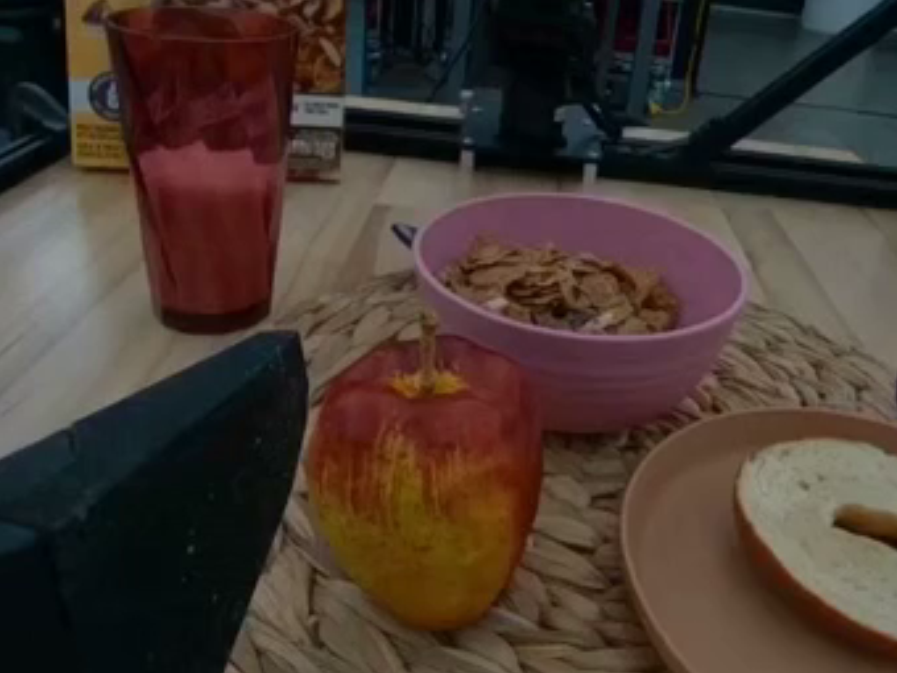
<question>right shift needed to reach the brownish-pink plate at x=737, y=642?
A: No
B: Yes</question>
<answer>B</answer>
<question>How far into the scene is the brownish-pink plate at x=737, y=642, counting from the camera?
A: 0.506 meters
B: 0.286 meters</question>
<answer>B</answer>
<question>Based on the wrist camera, what up or down move of the end effector aligns it with the brownish-pink plate at x=737, y=642?
A: 0.174 meters down
B: 0.174 meters up</question>
<answer>A</answer>
<question>Using the camera on my hand, how far up or down is the pink bowl at x=608, y=378 from where I point?
A: 0.114 meters up
B: 0.114 meters down</question>
<answer>B</answer>
